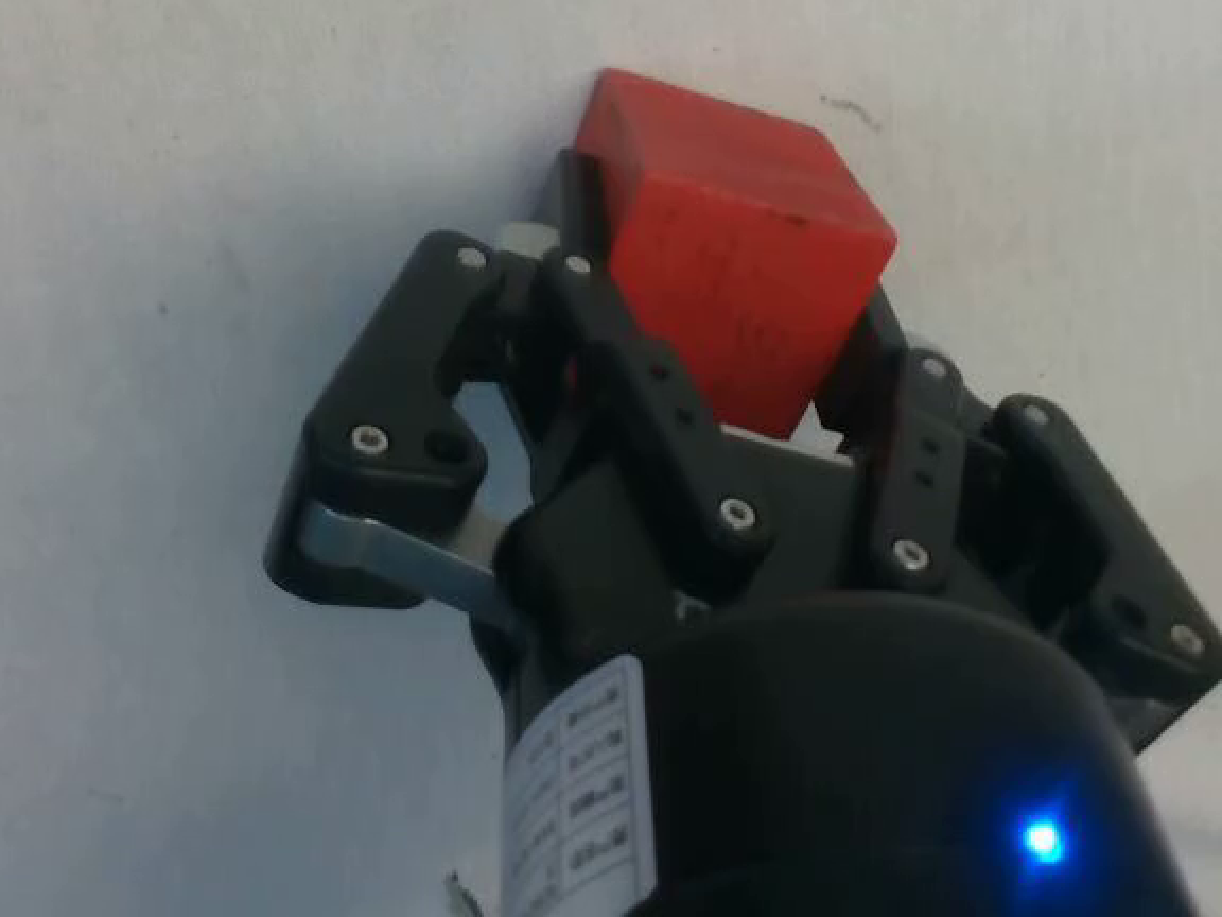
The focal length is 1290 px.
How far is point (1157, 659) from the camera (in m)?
0.15
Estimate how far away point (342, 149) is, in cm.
25.0
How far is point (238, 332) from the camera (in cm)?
27.1
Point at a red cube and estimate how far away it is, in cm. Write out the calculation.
Pixel: (735, 251)
Endpoints: (603, 193), (855, 319)
Span in pixels = √((855 - 603)² + (319 - 193)²) = 282 px
Actual span ≈ 4.9 cm
Distance = focal length · actual span / span in pixels = 1290 · 4.9 / 282 = 22.4 cm
